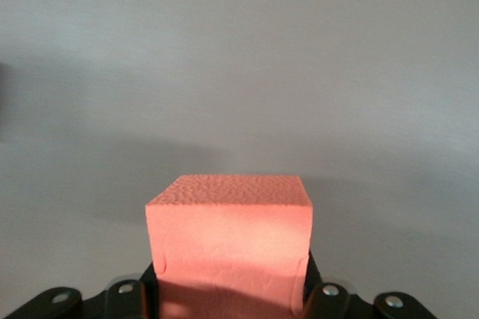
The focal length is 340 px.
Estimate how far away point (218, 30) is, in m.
0.253
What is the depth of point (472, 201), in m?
0.262
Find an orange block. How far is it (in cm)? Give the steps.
Position in the image: (229, 235)
Endpoints: (153, 262), (307, 262)
Size in pixels = 307 - 153 = 154 px
Physical size ~ 5.7 cm
Distance from the camera = focal length * physical size / size in pixels = 340 * 5.7 / 154 = 12.6 cm
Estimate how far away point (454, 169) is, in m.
0.260
